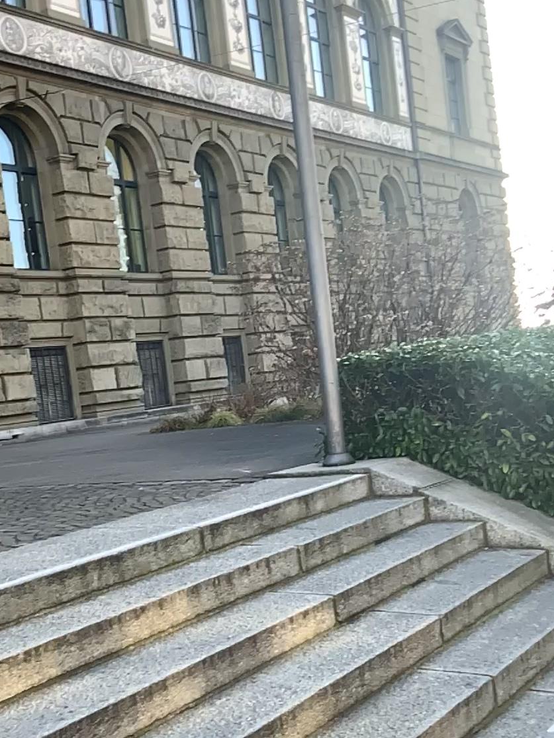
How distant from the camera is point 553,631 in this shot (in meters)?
4.79

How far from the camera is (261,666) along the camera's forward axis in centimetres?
394

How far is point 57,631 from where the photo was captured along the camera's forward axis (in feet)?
12.1

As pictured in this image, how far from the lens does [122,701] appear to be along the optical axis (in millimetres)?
3425

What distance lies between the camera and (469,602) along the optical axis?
193 inches

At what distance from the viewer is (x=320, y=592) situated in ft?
15.3
